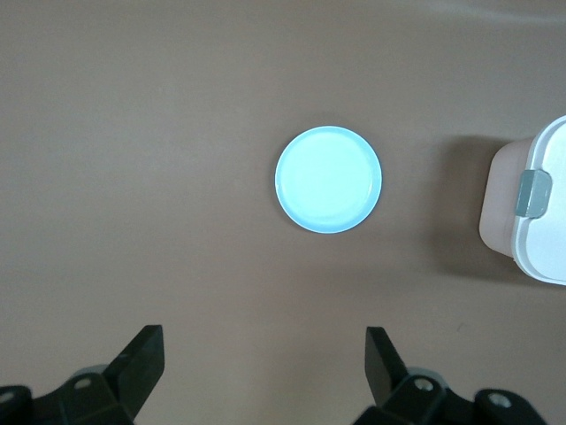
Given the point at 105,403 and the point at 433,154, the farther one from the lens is the point at 433,154.
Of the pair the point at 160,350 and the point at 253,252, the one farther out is the point at 253,252.
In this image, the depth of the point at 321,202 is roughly 61.4 cm.
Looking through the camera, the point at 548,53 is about 59.9 cm away.
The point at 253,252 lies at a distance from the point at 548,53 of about 63.0 cm.
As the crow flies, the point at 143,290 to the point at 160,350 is 52.9 cm.
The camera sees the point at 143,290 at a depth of 63.1 cm.
